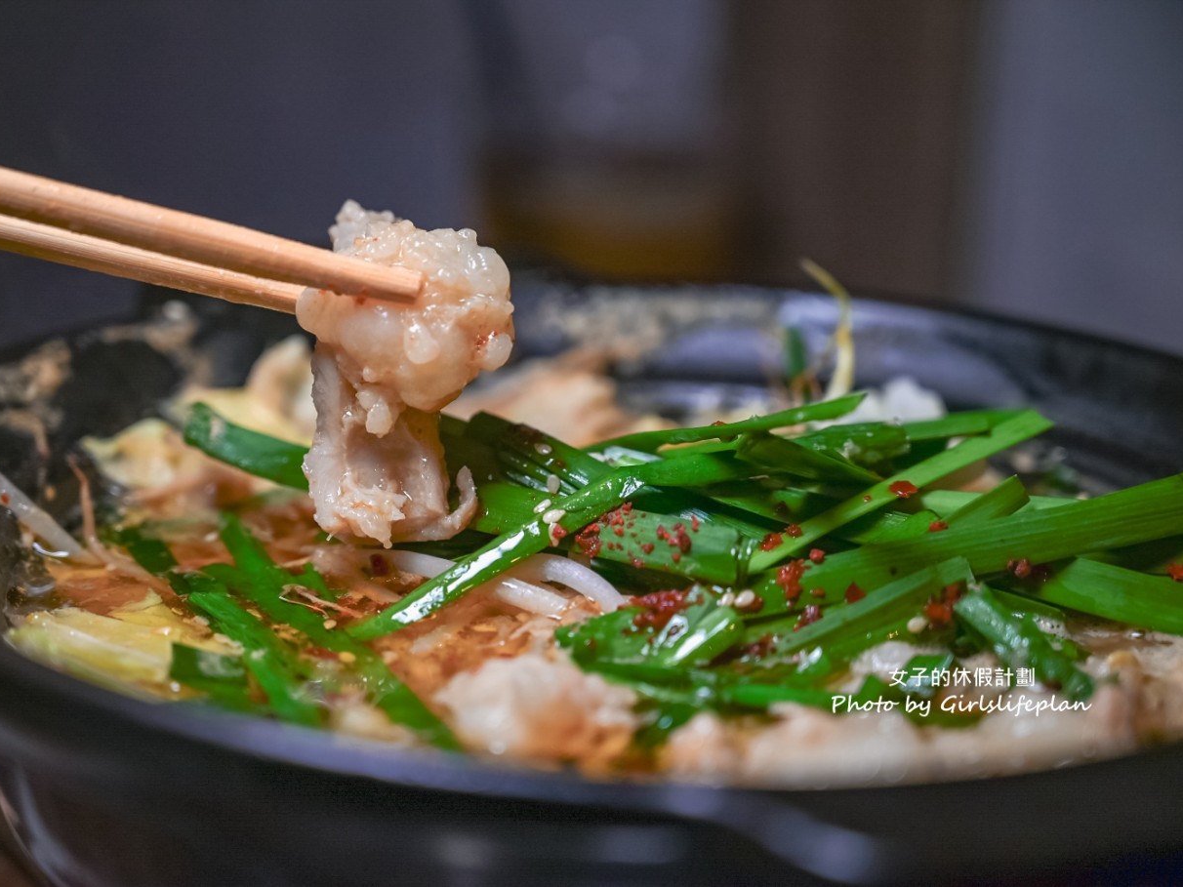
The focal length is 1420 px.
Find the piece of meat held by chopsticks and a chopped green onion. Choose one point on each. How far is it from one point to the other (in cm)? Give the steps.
Piece of meat held by chopsticks: pixel (398, 379), depth: about 20.0 cm
Chopped green onion: pixel (1022, 643), depth: about 19.0 cm
Offset across the image: about 9.2 cm
Depth offset = 20.0 - 19.0 = 1.0 cm
Straight-line distance = sqrt(offset across the image^2 + depth offset^2) = sqrt(9.2^2 + 1.0^2) = 9.3 cm
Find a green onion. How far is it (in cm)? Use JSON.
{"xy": [542, 536], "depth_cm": 20.8}
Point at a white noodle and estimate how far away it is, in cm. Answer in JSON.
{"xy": [28, 512], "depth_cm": 23.2}
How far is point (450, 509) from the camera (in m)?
0.216
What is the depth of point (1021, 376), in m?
0.301
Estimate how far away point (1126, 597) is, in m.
0.202
